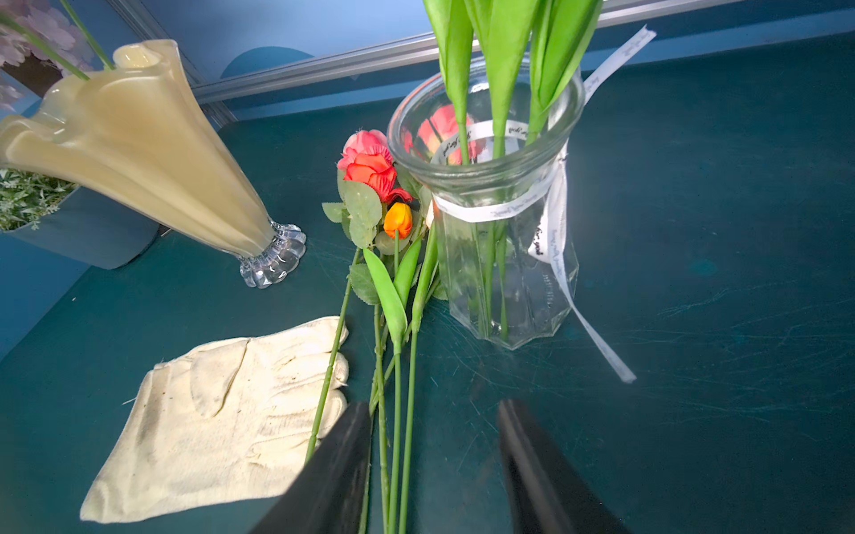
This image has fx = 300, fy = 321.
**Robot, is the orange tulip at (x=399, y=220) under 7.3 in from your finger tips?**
No

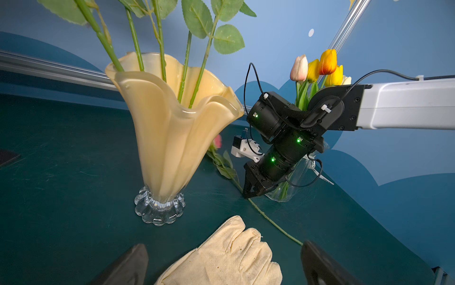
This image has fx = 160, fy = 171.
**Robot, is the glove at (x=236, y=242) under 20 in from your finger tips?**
Yes

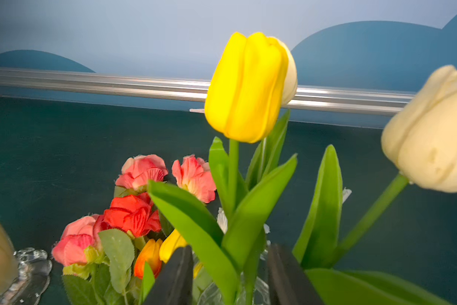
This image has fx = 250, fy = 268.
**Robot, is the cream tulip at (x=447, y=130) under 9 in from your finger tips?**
Yes

